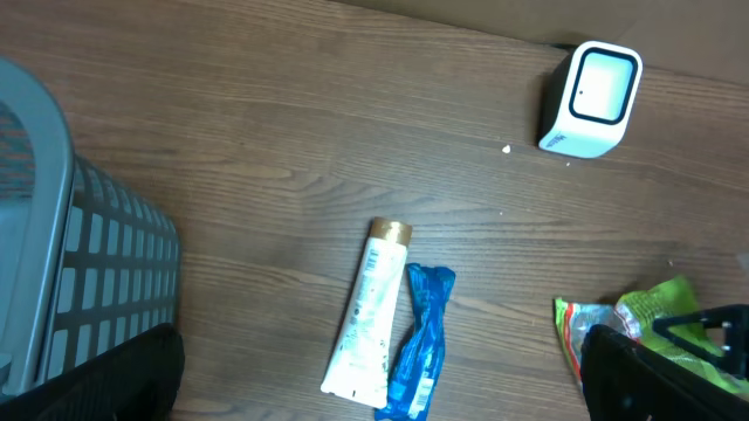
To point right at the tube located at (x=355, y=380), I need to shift 2 centimetres to the left and 29 centimetres down.
